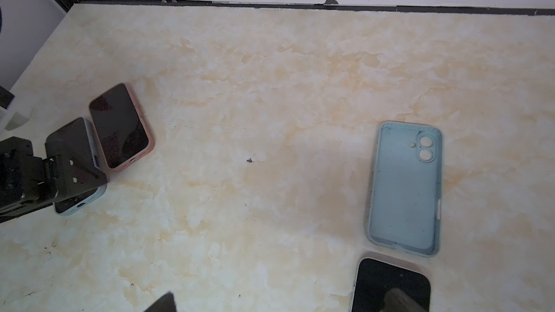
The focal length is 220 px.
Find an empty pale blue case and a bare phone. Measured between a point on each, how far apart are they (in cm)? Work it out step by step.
Empty pale blue case: at (404, 190), depth ≈ 25.9 cm
Bare phone: at (371, 290), depth ≈ 22.4 cm
Offset across the image ≈ 11.0 cm
Depth offset = 25.9 - 22.4 = 3.5 cm
Distance = sqrt(offset across the image^2 + depth offset^2) = sqrt(11.0^2 + 3.5^2) = 11.5 cm
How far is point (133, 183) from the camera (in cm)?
31.7
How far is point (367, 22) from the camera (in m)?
0.356
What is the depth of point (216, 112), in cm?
33.8
